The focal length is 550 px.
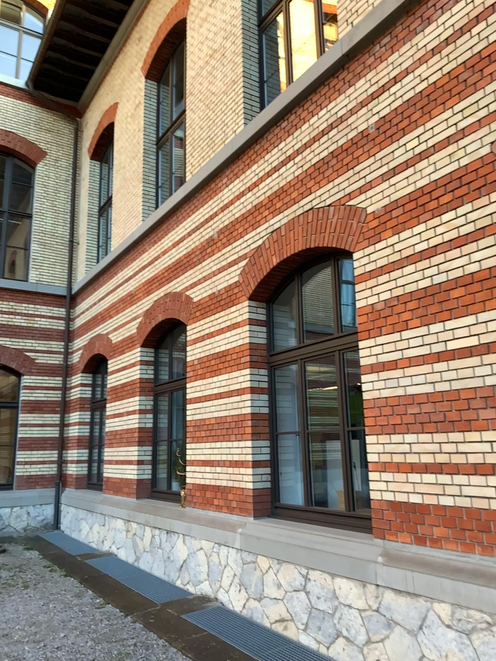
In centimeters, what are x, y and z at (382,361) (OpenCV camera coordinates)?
(107, 30, 435)

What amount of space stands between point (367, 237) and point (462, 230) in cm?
93

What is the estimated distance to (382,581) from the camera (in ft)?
13.1

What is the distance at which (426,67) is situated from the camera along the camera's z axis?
14.1ft

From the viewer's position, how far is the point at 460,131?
3.94 meters

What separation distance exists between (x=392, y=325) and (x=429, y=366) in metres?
0.49

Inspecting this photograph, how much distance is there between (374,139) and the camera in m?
4.66

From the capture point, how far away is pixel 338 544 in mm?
4484

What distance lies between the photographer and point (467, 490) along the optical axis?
3.61m

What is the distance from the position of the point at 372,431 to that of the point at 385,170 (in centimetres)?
213

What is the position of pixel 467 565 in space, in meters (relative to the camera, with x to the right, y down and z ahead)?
(1.41, 1.55, 3.51)

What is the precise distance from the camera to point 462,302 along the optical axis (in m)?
3.79

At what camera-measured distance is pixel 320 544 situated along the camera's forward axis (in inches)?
182

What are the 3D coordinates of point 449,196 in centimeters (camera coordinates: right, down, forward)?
(146, -92, 397)

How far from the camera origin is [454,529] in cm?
367
